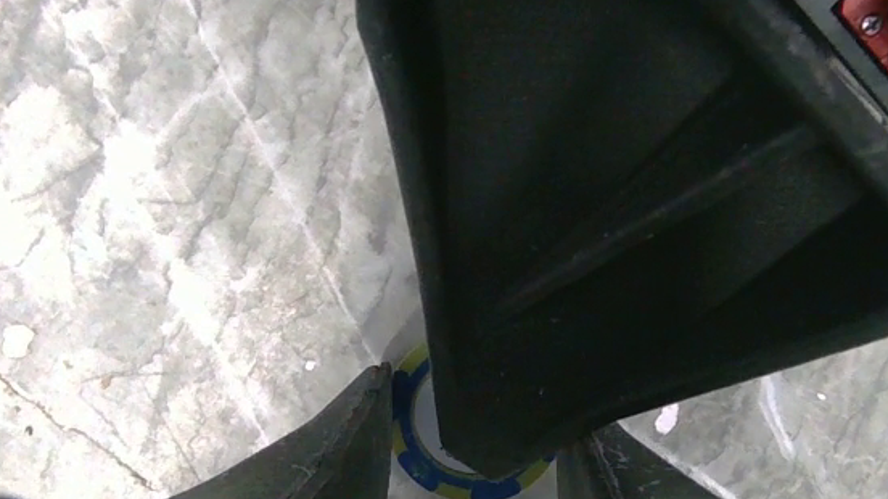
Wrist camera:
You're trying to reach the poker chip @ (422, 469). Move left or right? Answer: left
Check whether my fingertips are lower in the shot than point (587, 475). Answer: no
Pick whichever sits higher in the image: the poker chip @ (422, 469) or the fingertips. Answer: the fingertips
